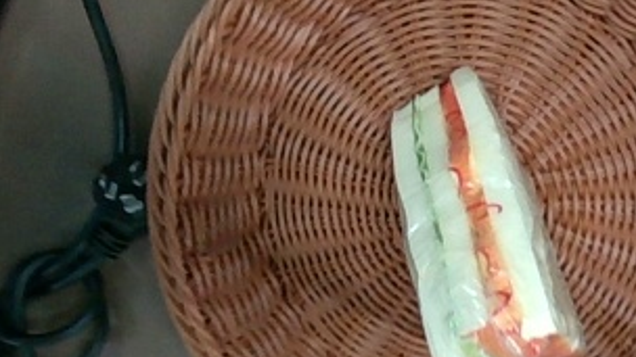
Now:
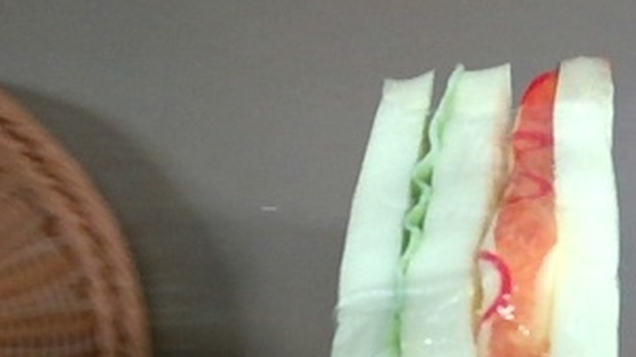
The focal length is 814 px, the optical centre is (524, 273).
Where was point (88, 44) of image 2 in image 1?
out of view
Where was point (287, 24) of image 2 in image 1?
out of view
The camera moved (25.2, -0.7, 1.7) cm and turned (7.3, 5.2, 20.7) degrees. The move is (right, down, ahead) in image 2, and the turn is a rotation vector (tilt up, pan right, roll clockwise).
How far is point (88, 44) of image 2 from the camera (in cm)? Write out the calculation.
Same point in image 1: out of view, so can't triangulate
Depth ~ 40.1 cm
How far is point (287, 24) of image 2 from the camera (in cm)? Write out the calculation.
Same point in image 1: out of view, so can't triangulate
Depth ~ 40.8 cm
